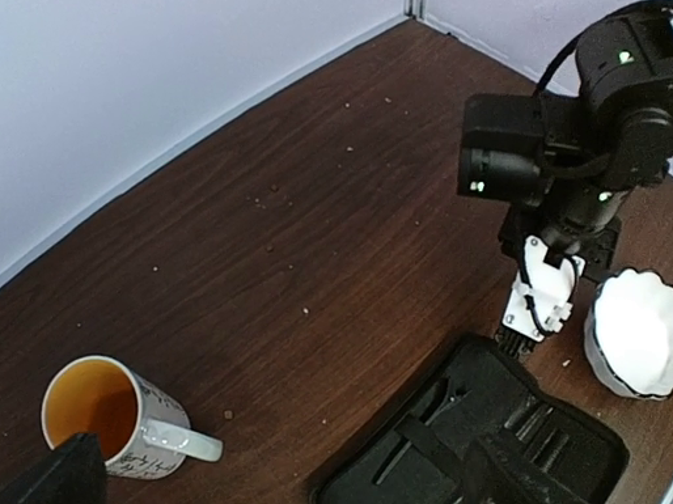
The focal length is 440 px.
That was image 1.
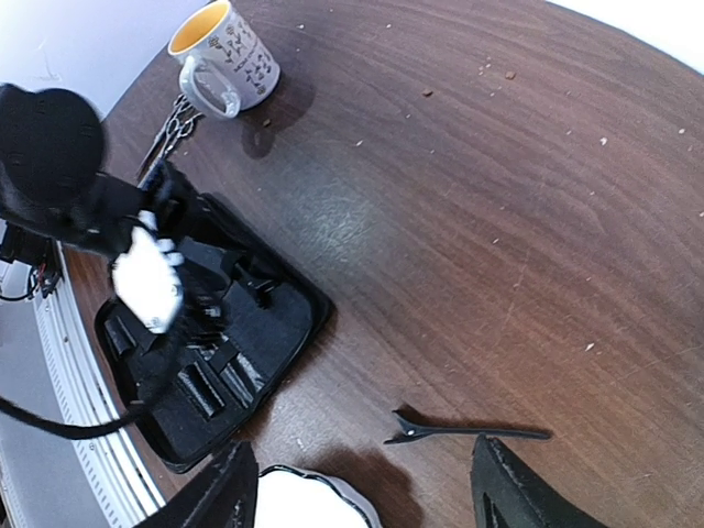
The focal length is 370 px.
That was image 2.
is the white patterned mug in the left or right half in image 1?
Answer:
left
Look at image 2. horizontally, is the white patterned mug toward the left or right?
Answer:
left
